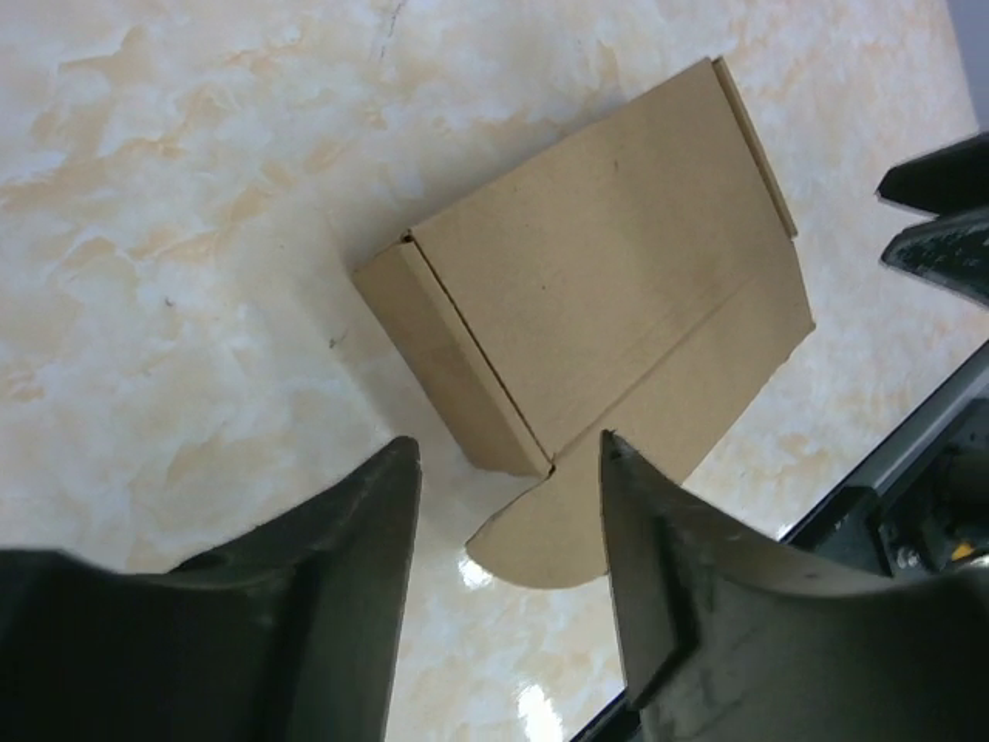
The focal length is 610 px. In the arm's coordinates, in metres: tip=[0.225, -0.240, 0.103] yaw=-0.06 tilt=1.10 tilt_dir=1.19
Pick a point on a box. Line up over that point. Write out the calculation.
Box: pixel (609, 286)
Going straight down, the gripper lands at: (380, 452)
Error right in the picture ~ 0.067 m
Error up in the picture ~ 0.060 m
Picture right, in the arm's axes = (cos(yaw), sin(yaw)) = (cos(-0.06), sin(-0.06)) = (0.998, -0.060)
Picture up, in the arm's axes = (-sin(yaw), cos(yaw)) = (0.060, 0.998)
Move = error right * picture right + error up * picture up = 0.067 * (0.998, -0.060) + 0.060 * (0.060, 0.998) = (0.070, 0.056) m
Target = tip + move = (0.225, -0.240) + (0.070, 0.056) = (0.295, -0.184) m
Distance to move = sqrt(0.070**2 + 0.056**2) = 0.090 m
Lined up before moving (within 0.02 m)? 0.090 >= 0.02, so no
